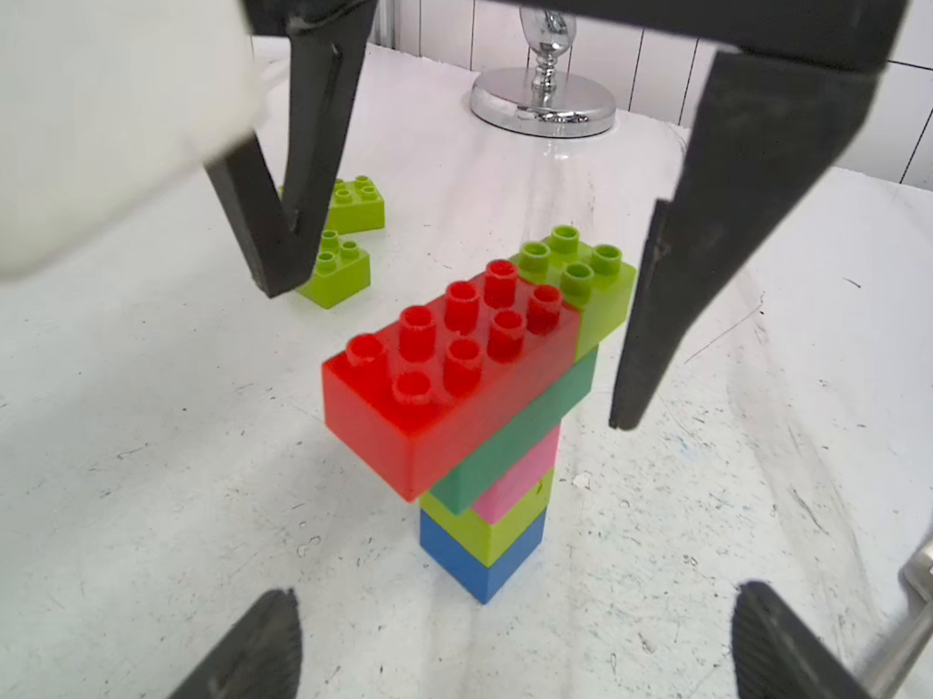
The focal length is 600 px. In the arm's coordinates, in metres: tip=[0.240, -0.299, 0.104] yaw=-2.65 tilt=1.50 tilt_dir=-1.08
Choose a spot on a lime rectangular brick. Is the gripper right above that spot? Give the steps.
Lime rectangular brick: at (487, 539)
Spot straight below the gripper: below the image
Error right in the image ≈ 0.001 m
Error up in the image ≈ 0.059 m
Image right, in the arm's axes = (cos(yaw), sin(yaw)) = (cos(-2.65), sin(-2.65)) = (-0.882, -0.472)
Image up, in the arm's axes = (-sin(yaw), cos(yaw)) = (0.472, -0.882)
Move = error right × image right + error up × image up = 0.001 × (-0.882, -0.472) + 0.059 × (0.472, -0.882) = (0.027, -0.053) m
Target = tip + move = (0.240, -0.299) + (0.027, -0.053) = (0.267, -0.352) m
Distance to move = √(0.027² + (-0.053)²) = 0.059 m
Lined up (within 0.02 m)? 0.059 ≥ 0.02, so no
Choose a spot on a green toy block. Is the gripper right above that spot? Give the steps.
Green toy block: at (339, 279)
Spot straight below the gripper: below the image
Error right in the image ≈ -0.078 m
Error up in the image ≈ 0.203 m
Image right, in the arm's axes = (cos(yaw), sin(yaw)) = (cos(-2.65), sin(-2.65)) = (-0.882, -0.472)
Image up, in the arm's axes = (-sin(yaw), cos(yaw)) = (0.472, -0.882)
Move = error right × image right + error up × image up = -0.078 × (-0.882, -0.472) + 0.203 × (0.472, -0.882) = (0.165, -0.142) m
Target = tip + move = (0.240, -0.299) + (0.165, -0.142) = (0.405, -0.441) m
Distance to move = √(0.165² + (-0.142)²) = 0.218 m
Lined up (within 0.02 m)? 0.218 ≥ 0.02, so no
